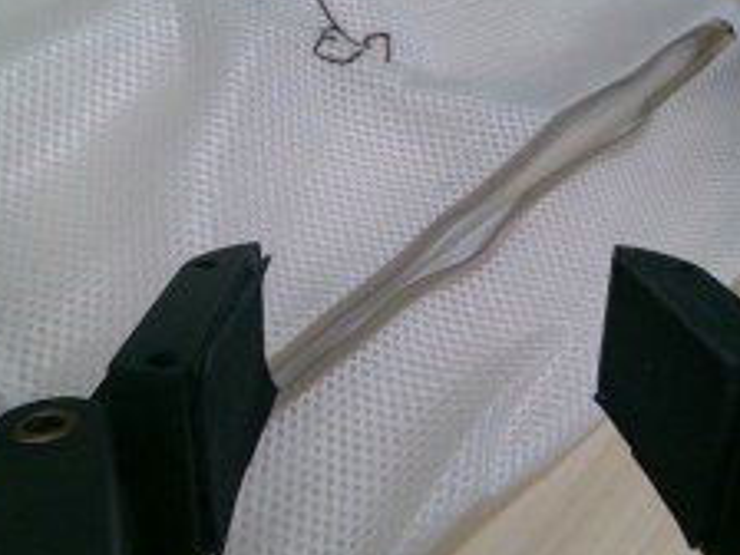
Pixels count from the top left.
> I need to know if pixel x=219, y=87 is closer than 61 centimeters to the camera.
yes
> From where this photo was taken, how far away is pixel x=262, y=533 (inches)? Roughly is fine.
It's roughly 8 inches from the lens.
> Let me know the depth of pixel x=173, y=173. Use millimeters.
It's about 250 millimeters away.
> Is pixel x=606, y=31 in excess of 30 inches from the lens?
no
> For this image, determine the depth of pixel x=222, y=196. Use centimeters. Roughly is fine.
It's about 25 centimeters away.
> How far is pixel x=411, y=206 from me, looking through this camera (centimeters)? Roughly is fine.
Its depth is about 26 centimeters.
